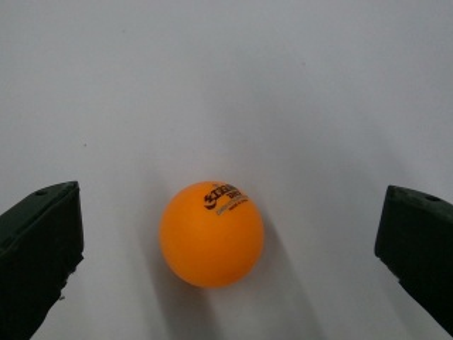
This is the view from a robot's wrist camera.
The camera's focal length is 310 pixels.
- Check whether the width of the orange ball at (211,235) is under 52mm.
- Yep.
